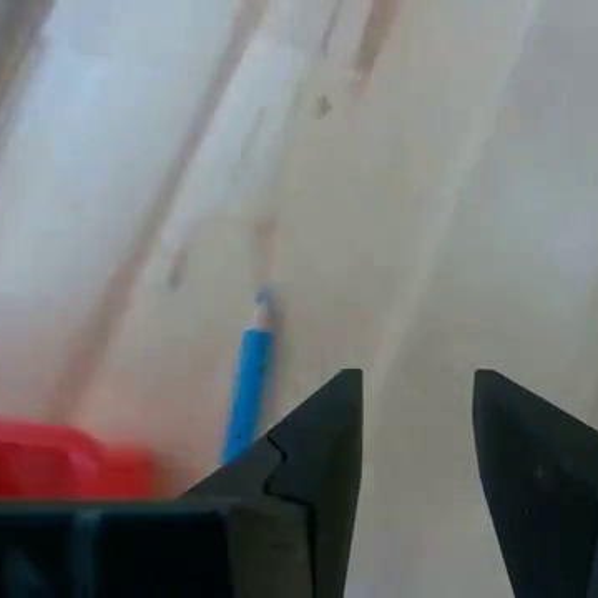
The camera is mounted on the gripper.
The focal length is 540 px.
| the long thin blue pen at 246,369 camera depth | 6.7 inches |
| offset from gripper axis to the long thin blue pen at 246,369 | left: 2.0 inches, down: 0.9 inches |
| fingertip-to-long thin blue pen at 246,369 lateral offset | left: 2.0 inches |
